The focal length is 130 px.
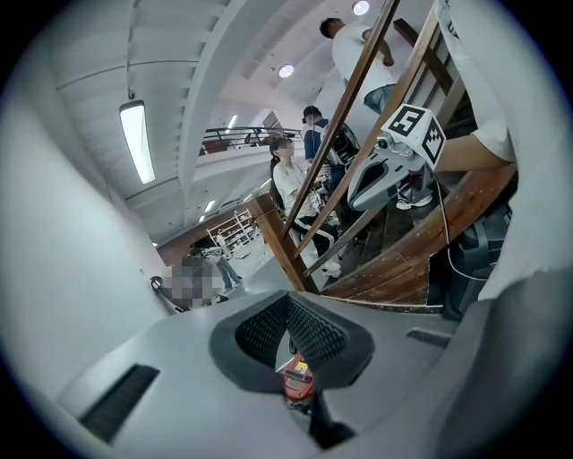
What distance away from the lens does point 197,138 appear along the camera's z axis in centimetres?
130.8

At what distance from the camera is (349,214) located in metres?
1.485

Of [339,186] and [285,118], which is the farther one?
[285,118]

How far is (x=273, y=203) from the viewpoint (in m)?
1.130

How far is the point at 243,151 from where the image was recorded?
3.082 m

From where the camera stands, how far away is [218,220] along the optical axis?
6344 millimetres

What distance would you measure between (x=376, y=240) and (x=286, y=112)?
6.748 m

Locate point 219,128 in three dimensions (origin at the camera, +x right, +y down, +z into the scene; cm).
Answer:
(-183.9, -272.1, 298.9)

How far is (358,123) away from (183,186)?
3194mm

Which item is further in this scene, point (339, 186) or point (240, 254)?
point (240, 254)

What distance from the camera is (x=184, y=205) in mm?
3465

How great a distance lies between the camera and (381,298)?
87.8cm

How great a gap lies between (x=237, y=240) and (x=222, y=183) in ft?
10.588

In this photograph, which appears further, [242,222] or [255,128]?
[242,222]

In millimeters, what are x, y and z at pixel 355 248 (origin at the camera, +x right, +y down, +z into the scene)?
(840, 258, 1524)

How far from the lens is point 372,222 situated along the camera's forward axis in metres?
1.545

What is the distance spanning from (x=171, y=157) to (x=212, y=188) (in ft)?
8.129
